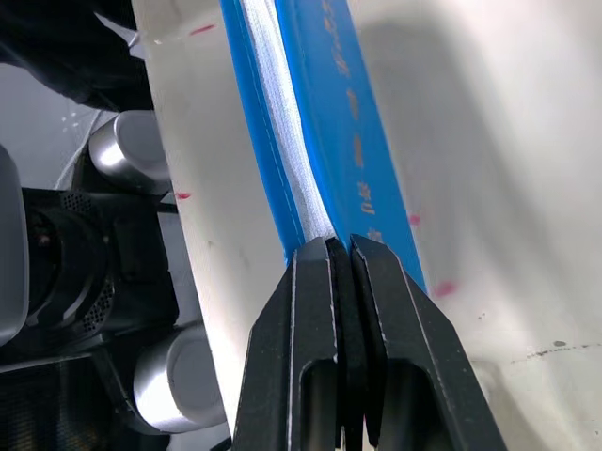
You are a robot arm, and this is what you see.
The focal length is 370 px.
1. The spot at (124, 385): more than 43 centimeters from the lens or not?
No.
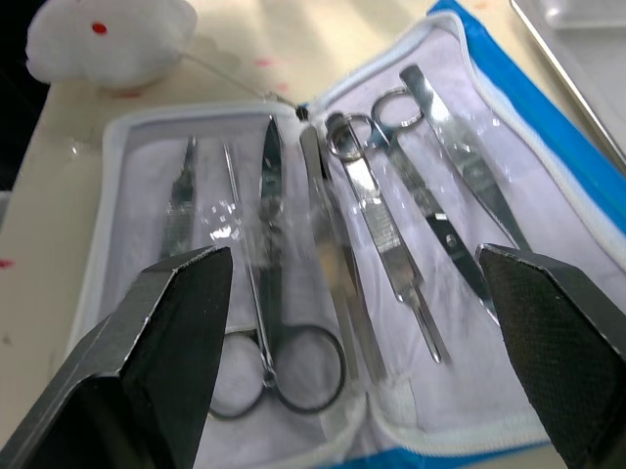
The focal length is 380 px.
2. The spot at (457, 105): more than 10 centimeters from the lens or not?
Yes.
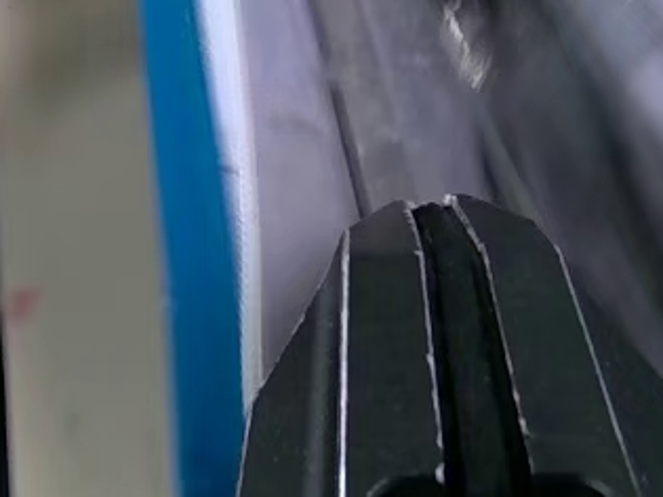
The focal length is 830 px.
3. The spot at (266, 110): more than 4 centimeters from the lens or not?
Yes.
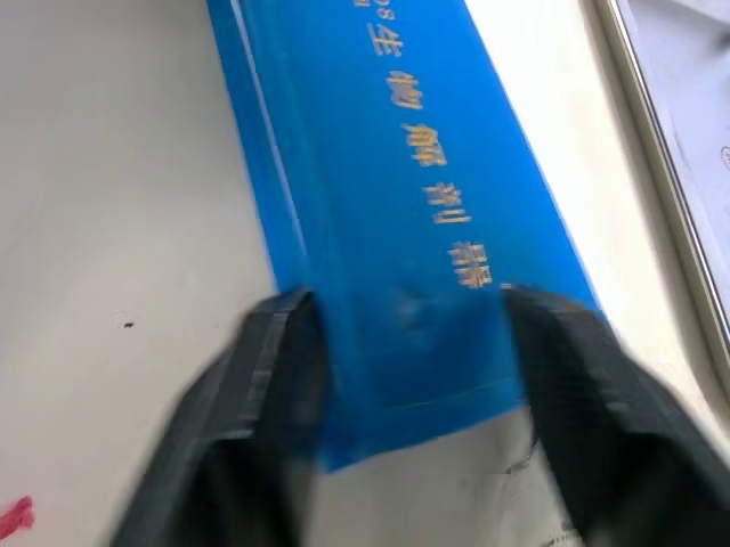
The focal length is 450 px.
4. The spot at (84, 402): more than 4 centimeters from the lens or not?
Yes.
